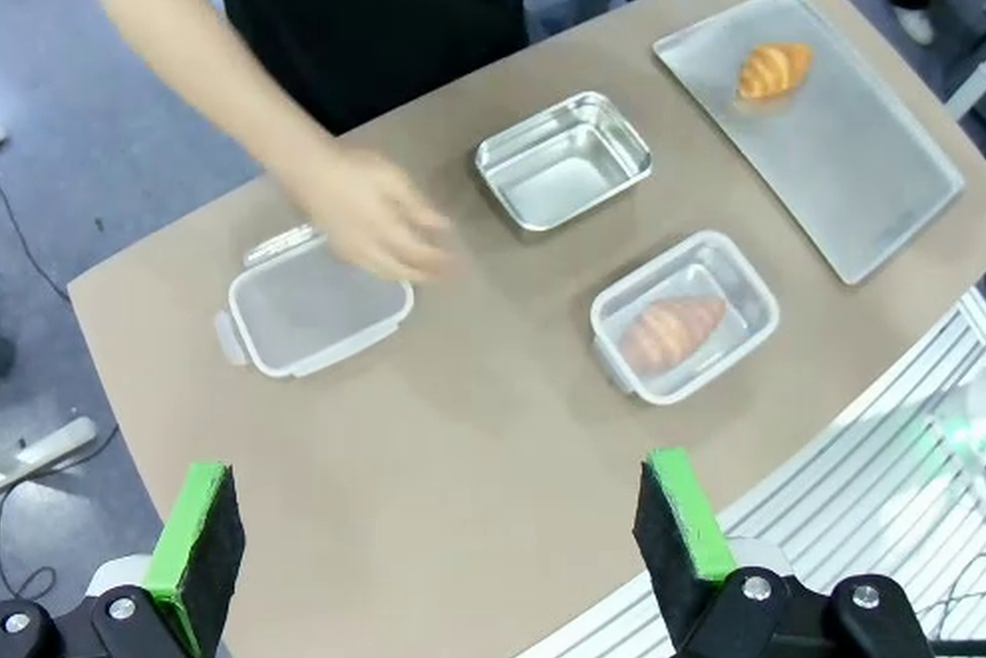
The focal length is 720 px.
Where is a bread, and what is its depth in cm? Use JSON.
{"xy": [674, 325], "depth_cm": 74.0}
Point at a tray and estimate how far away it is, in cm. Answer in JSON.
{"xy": [843, 154], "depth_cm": 85.7}
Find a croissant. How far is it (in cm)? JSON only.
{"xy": [778, 66], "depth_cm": 85.4}
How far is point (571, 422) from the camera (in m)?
0.73
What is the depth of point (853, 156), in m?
0.86
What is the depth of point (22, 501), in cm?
153.8
